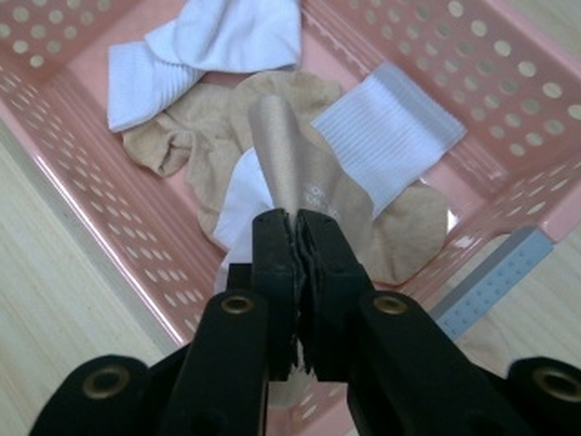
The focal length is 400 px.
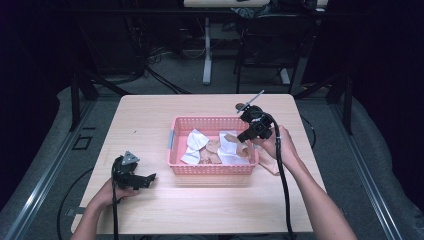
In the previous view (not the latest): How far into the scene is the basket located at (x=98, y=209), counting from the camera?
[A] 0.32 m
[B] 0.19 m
[B] 0.19 m
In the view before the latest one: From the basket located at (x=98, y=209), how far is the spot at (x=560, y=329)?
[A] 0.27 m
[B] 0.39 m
[A] 0.27 m
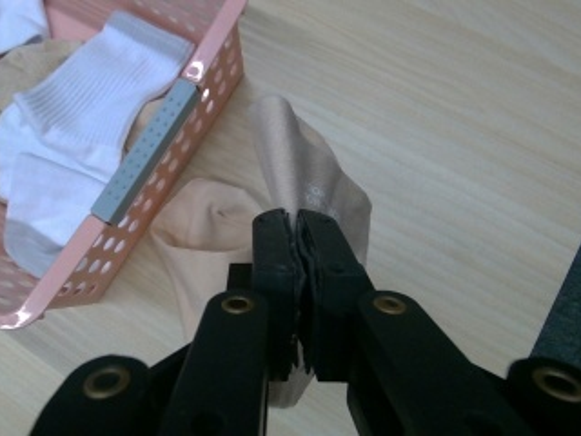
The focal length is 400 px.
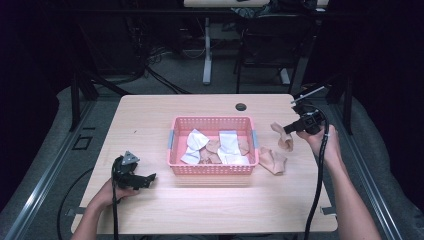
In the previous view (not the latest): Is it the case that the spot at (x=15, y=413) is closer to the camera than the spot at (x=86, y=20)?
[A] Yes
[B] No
[A] Yes
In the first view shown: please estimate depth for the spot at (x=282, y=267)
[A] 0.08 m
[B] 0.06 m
[A] 0.08 m
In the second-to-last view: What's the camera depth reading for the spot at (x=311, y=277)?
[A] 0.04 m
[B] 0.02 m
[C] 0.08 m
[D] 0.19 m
[C] 0.08 m
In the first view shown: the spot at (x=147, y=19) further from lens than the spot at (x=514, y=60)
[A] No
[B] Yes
[B] Yes
